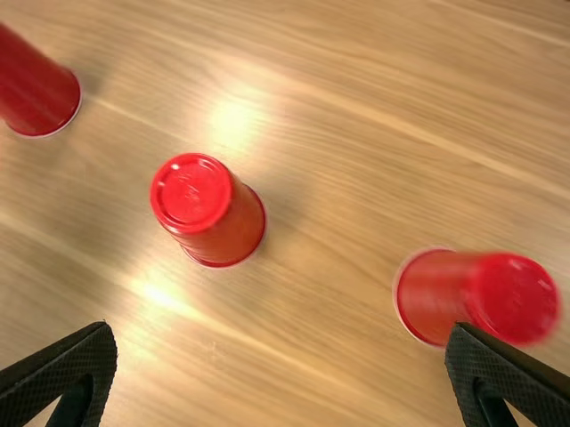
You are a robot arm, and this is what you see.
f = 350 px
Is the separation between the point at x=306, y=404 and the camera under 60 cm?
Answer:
Yes
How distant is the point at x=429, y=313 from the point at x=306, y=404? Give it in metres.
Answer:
roughly 0.145 m
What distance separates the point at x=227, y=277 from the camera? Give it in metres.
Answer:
0.352 m.
